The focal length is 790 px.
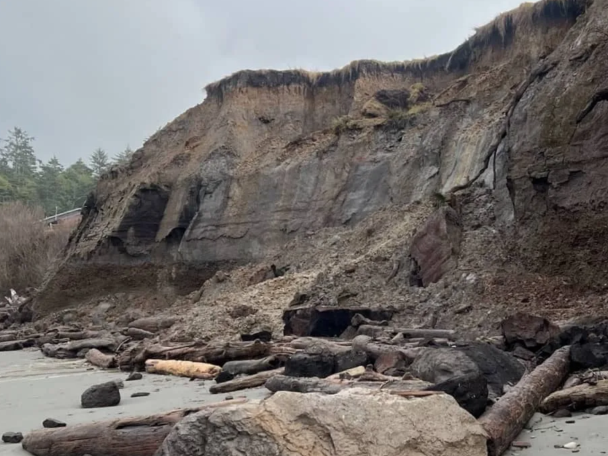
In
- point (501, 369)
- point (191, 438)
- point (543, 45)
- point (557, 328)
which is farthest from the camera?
point (543, 45)

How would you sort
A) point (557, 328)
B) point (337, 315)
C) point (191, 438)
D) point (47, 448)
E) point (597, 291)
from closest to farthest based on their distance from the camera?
point (191, 438), point (47, 448), point (557, 328), point (597, 291), point (337, 315)

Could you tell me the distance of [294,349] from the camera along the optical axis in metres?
11.2

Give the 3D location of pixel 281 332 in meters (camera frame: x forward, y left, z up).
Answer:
(14.43, 0.41, -1.88)

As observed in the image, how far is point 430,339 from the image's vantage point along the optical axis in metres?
11.2

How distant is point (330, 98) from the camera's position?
28642mm

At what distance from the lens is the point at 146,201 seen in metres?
27.0

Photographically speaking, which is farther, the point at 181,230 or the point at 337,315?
the point at 181,230

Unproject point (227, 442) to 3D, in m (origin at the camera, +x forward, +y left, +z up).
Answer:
(3.64, 0.35, -0.97)

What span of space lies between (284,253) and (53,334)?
6.27 meters

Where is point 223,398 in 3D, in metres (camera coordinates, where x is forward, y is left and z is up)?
(8.24, 0.82, -1.76)

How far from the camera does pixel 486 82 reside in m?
21.0

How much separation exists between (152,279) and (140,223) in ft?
7.29

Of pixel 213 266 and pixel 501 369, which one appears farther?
pixel 213 266

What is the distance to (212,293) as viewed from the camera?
865 inches

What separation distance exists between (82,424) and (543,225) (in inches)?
348

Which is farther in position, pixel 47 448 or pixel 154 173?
pixel 154 173

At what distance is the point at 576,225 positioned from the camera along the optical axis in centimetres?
1208

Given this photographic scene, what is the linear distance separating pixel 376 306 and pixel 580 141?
14.8ft

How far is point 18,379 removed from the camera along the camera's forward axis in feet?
38.4

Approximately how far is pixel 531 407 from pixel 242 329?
9.08 m

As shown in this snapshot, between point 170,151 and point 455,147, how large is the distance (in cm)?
1292

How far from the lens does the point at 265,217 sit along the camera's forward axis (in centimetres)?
2398
